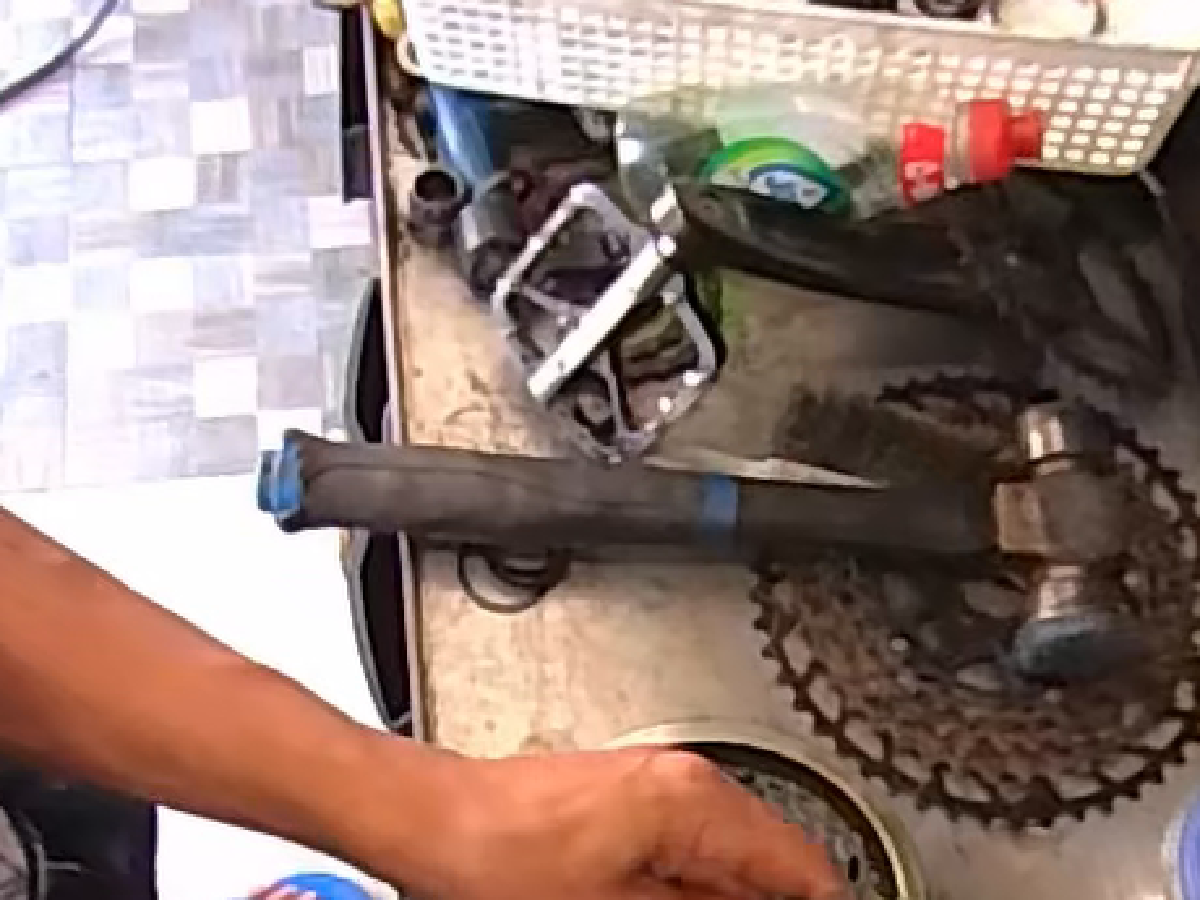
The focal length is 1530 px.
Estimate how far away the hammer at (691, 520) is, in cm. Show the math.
Edge pixels: (262, 509), (1130, 509)
Actual size parallel to the image plane: about 35.0 cm
Size in the image = 1130 - 262 = 868 px
Distance = focal length * actual size / size in the image = 1530 * 35.0 / 868 = 61.7 cm
